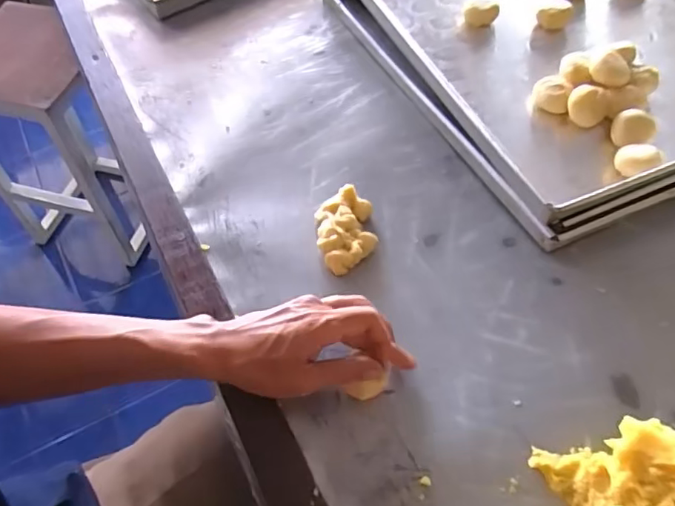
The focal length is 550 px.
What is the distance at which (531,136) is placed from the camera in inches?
21.72

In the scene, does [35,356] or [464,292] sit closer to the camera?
[35,356]

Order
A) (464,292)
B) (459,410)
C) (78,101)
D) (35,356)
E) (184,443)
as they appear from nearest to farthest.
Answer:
(35,356), (459,410), (464,292), (184,443), (78,101)

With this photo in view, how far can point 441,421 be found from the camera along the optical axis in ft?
1.405

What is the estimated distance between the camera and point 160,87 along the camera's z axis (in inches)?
26.27

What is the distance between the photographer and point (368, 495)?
395 mm

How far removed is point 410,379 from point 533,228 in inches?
7.25

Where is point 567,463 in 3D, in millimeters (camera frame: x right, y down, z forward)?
(162, 149, 406)

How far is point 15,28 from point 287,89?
0.793m

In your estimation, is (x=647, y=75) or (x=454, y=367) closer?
(x=454, y=367)

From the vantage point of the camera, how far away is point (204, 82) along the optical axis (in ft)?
2.195

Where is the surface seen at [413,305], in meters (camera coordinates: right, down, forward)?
(0.064, 0.045, 0.487)

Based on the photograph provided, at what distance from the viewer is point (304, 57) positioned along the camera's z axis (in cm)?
69.0

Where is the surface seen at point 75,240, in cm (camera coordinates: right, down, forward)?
(-70.4, -3.5, 144.2)

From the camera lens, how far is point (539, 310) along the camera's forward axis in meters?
0.483

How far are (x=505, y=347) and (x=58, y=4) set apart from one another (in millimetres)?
752

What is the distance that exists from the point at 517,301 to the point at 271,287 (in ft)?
0.711

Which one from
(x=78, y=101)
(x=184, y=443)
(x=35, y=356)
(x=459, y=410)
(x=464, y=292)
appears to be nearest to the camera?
(x=35, y=356)

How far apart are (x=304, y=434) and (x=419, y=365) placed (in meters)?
0.108

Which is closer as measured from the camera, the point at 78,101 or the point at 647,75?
the point at 647,75

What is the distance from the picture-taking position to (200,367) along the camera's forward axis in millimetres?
398

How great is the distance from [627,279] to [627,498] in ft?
0.649

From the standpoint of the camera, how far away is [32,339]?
38.1 centimetres
